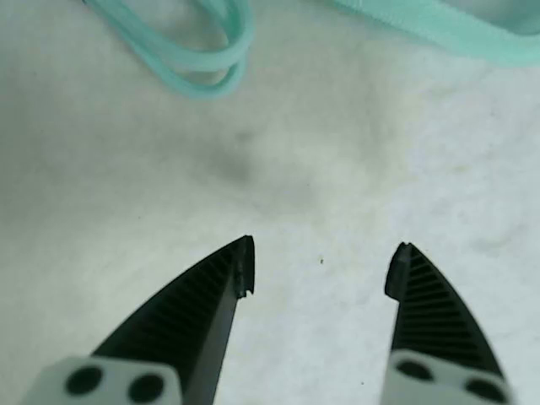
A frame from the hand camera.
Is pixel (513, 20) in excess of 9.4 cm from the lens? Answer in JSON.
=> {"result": true}
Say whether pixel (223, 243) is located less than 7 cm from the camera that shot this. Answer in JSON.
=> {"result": false}
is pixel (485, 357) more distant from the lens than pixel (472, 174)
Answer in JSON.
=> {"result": false}
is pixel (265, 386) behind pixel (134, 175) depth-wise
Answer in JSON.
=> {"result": true}
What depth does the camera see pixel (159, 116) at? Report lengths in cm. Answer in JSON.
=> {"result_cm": 14.7}
